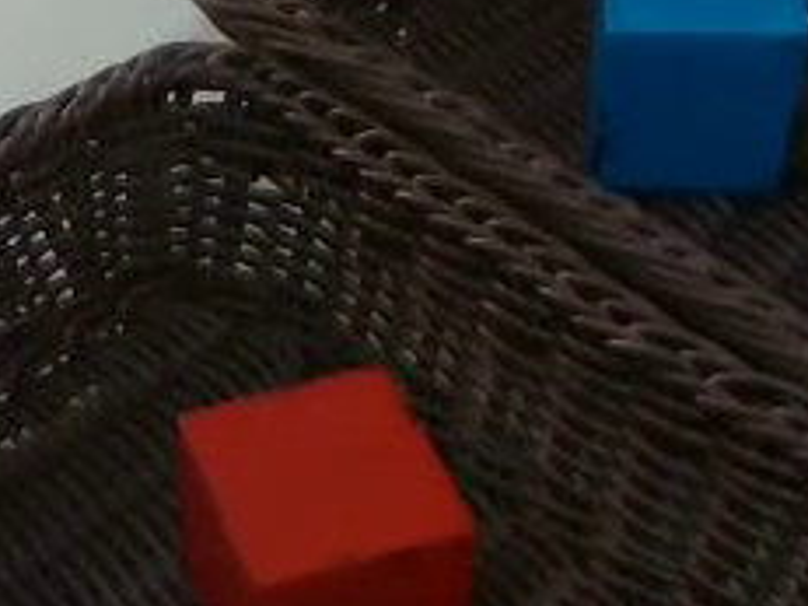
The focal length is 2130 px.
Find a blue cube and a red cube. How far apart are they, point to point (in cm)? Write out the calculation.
Blue cube: at (701, 54), depth: about 53.0 cm
Red cube: at (327, 541), depth: about 42.9 cm
Gap across the image: about 15.7 cm
Depth gap = 53.0 - 42.9 = 10.1 cm
Distance = sqrt(gap across the image^2 + depth gap^2) = sqrt(15.7^2 + 10.1^2) = 18.7 cm
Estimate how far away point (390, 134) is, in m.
0.52
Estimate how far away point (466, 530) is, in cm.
43.1
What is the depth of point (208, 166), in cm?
54.3
